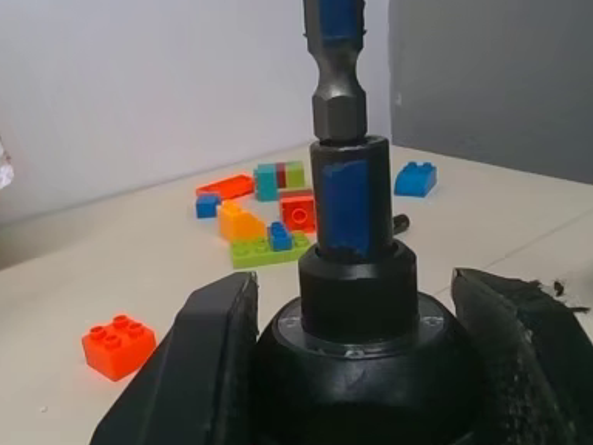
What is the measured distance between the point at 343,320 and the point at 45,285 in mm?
455

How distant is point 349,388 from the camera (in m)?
0.076

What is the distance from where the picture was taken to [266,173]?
634 mm

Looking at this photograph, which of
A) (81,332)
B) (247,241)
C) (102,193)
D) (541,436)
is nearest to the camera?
(541,436)

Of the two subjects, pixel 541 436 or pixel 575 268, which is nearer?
pixel 541 436

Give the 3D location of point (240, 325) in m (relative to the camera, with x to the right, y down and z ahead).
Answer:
(-0.008, 0.014, 0.082)

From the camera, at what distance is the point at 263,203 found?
0.627m

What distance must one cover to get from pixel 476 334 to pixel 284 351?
0.028m

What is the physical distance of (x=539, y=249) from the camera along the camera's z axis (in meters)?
0.465

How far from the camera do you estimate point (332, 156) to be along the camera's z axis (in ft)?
0.261

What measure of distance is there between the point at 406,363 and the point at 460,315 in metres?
0.022

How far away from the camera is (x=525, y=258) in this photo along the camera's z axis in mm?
449

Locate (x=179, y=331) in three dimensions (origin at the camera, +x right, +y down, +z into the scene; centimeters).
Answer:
(-1.5, 1.4, 7.7)

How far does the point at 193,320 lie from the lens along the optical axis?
3.12 inches

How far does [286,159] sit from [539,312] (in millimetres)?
723

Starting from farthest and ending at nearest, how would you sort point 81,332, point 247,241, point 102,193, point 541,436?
point 102,193 → point 247,241 → point 81,332 → point 541,436

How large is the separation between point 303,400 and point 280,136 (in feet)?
2.475

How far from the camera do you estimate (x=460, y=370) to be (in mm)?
80

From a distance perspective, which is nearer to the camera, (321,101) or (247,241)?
(321,101)

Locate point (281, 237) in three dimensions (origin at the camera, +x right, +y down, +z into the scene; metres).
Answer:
(-0.011, 0.012, 0.476)

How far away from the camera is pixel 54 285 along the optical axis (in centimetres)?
48.3

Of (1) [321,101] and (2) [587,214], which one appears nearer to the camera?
(1) [321,101]
